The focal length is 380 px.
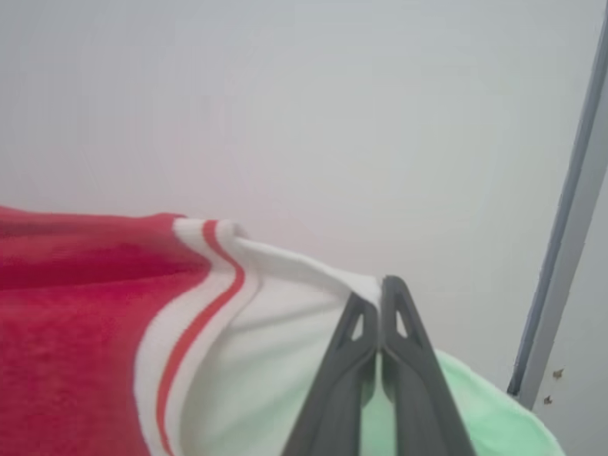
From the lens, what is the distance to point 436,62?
244 mm

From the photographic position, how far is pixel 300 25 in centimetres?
24.9

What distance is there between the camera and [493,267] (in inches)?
11.61

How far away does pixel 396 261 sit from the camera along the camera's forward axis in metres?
0.294

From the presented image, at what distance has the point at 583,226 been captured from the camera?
0.287 metres

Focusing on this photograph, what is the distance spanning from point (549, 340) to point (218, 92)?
0.361 m

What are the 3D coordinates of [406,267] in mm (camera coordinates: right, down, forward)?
(82, 32, 296)

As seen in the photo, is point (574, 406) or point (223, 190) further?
point (574, 406)

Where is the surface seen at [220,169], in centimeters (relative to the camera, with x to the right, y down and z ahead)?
(-5.8, -4.1, 28.2)

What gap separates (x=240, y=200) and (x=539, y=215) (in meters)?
0.233

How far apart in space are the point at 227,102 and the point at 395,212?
14.1 cm

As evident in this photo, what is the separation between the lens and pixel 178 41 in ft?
0.886

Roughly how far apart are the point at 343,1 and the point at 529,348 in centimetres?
34.0

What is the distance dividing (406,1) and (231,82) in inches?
5.03

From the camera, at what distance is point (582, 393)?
36.1 cm

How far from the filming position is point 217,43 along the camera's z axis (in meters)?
0.261

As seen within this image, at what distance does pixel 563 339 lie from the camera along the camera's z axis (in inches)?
13.10

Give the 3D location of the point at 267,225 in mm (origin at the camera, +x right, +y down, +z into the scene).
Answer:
(-26, -2, 289)

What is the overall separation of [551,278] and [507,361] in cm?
9.5

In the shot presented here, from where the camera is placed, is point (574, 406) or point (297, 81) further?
point (574, 406)

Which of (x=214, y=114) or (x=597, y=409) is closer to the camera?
(x=214, y=114)
